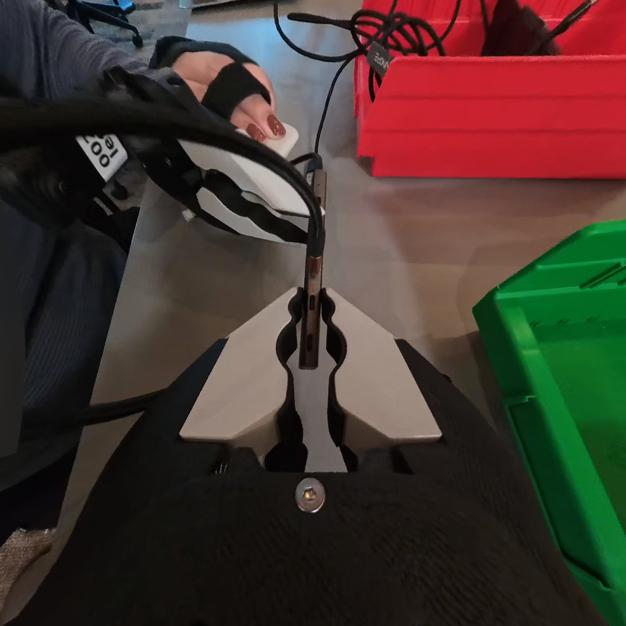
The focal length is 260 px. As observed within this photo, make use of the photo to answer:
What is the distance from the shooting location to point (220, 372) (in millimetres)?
82

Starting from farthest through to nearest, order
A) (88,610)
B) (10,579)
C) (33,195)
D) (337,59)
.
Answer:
(10,579), (337,59), (33,195), (88,610)

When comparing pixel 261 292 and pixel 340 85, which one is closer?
pixel 261 292

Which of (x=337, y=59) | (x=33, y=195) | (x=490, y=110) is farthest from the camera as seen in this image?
(x=337, y=59)

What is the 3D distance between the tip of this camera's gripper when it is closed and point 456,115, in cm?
19.2

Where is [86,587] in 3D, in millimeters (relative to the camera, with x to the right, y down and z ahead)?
(-34, 42, 40)

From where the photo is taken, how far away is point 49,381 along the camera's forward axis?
24.1 centimetres

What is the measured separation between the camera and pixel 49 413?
0.820 ft

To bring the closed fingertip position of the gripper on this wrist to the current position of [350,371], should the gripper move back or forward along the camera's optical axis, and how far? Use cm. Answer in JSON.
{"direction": "back", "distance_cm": 7.1}

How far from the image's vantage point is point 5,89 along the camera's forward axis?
252 millimetres

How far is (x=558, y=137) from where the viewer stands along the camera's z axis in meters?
0.222

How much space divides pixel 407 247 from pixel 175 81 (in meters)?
0.199

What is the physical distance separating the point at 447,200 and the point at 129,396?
327mm

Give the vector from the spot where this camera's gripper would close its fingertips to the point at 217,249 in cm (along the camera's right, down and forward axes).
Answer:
(-8.9, -4.6, 9.3)

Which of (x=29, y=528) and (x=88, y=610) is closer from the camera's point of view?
(x=88, y=610)

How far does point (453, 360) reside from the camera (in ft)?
0.650

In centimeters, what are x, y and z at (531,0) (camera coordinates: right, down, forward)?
(23.4, -33.5, 28.1)

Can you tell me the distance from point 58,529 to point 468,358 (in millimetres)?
295

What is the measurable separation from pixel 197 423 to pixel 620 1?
542 mm

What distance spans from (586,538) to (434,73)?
27.8 cm

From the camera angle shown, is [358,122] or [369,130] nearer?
[369,130]

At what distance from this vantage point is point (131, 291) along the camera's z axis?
0.756 ft

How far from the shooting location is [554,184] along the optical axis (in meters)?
0.265

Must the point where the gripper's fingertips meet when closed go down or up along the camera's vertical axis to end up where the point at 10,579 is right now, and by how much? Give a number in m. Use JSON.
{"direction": "down", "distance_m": 0.698}

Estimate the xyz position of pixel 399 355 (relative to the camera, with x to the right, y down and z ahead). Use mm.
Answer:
(29, 14, 88)

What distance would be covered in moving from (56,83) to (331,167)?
0.925 ft

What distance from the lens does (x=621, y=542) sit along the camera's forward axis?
113 millimetres
